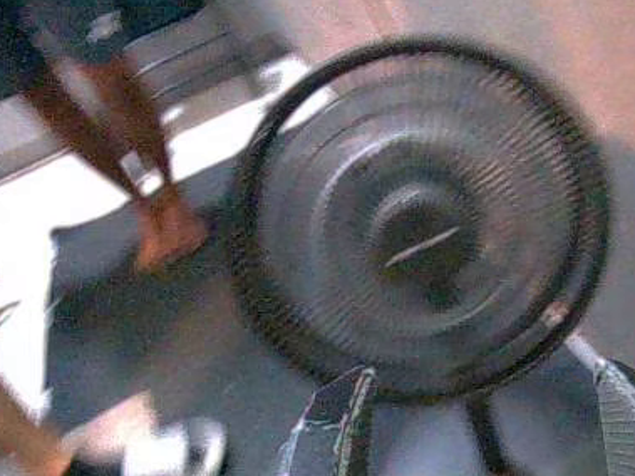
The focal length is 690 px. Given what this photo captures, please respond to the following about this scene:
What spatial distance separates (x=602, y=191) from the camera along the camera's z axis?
0.543 m

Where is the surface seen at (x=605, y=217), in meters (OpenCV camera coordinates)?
(0.241, -0.018, 0.547)

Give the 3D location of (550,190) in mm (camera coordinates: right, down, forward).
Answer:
(198, -41, 562)

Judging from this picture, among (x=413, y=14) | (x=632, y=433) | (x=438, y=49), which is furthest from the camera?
(x=413, y=14)

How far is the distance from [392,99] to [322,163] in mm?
78

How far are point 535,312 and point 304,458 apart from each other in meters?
0.552

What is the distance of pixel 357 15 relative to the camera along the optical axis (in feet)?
3.736

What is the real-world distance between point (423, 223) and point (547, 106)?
0.456 ft

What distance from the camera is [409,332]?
0.614 metres

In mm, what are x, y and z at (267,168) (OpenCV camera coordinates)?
(-40, -56, 572)

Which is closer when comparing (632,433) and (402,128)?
(632,433)

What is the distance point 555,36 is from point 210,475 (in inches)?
30.72

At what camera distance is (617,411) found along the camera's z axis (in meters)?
0.095

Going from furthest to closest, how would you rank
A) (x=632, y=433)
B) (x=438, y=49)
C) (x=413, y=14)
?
(x=413, y=14) > (x=438, y=49) > (x=632, y=433)

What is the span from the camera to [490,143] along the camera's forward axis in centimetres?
55.9

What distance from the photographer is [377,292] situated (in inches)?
23.58

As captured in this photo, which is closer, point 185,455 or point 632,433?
point 632,433

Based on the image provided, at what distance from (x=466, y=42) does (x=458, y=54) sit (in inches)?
0.44

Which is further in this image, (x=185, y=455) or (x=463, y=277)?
(x=185, y=455)

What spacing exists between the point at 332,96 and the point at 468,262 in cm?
18.3

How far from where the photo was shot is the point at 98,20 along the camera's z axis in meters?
1.209

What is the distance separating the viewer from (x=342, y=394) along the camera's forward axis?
0.314ft

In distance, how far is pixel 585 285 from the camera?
1.870 feet
